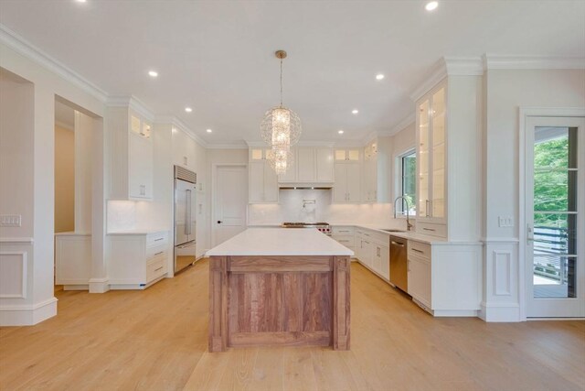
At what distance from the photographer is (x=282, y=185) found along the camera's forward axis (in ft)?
20.6

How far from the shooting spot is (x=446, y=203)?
3.04 meters

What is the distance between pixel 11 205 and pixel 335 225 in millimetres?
5174

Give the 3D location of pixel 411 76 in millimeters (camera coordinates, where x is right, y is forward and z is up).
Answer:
(1494, 3303, 1488)

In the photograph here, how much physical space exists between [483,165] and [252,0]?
292cm

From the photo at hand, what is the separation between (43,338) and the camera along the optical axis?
8.32 ft

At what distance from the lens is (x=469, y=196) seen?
303 cm

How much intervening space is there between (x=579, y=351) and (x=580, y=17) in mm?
2919

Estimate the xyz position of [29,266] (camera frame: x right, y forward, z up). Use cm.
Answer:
(-279, 280, -75)

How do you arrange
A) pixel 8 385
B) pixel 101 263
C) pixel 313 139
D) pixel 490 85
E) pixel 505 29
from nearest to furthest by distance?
pixel 8 385 → pixel 505 29 → pixel 490 85 → pixel 101 263 → pixel 313 139

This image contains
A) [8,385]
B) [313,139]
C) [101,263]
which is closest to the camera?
[8,385]

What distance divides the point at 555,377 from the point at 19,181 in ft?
17.0

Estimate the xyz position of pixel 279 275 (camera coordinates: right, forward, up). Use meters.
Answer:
(-0.12, 2.40, -0.72)

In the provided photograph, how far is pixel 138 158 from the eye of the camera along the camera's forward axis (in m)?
4.26

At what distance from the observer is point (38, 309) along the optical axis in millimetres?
2861

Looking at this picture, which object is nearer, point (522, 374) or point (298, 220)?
point (522, 374)

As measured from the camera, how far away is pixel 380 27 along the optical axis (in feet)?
7.89

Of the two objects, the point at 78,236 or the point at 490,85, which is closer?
the point at 490,85

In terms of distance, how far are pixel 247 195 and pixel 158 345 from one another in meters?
4.45

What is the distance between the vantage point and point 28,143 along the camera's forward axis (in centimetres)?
284

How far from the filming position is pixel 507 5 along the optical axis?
7.07 ft

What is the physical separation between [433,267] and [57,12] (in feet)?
14.4

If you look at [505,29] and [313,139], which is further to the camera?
[313,139]
